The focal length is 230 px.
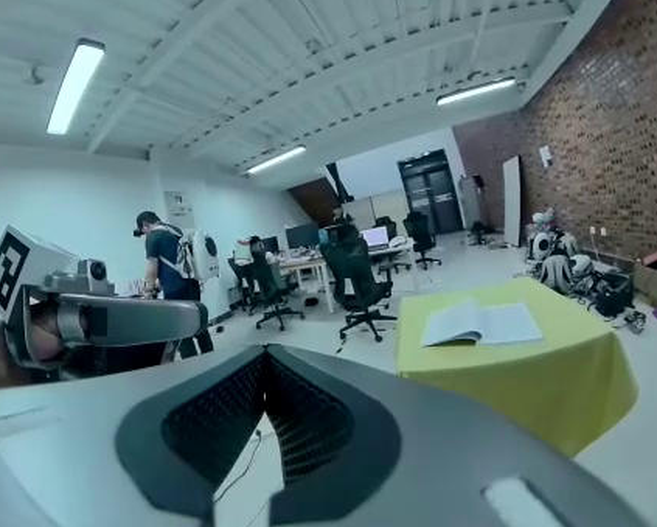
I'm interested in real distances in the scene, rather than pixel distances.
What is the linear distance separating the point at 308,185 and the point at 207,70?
12.124ft

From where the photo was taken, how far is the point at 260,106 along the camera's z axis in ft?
8.211

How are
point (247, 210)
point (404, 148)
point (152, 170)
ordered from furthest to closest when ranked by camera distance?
point (404, 148)
point (247, 210)
point (152, 170)

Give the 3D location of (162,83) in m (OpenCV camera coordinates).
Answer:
(-1.552, -1.779, 1.522)

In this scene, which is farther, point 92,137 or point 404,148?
point 404,148

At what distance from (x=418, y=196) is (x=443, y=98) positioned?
12.360 ft

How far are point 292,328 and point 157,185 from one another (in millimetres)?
2739

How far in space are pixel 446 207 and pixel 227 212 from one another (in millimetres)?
5613

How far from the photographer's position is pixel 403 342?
760mm

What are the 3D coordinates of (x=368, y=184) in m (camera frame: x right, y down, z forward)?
(1.059, -1.952, 5.800)

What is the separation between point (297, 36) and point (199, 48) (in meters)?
0.903

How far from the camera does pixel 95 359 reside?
12.8 cm

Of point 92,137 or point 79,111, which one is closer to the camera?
point 79,111

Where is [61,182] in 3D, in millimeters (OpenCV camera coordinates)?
(-2966, -849, 1478)

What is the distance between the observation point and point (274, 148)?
4003 millimetres

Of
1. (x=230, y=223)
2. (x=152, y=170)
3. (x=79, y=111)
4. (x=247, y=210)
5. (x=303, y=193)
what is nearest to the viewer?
(x=79, y=111)

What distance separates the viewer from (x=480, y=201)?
6.341 metres

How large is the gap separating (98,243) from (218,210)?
2.076 metres

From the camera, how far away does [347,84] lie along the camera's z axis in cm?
263.2

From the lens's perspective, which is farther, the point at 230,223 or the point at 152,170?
the point at 230,223

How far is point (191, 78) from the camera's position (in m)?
1.640

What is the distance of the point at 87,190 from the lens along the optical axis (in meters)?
1.793

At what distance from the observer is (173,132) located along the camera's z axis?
245.9cm
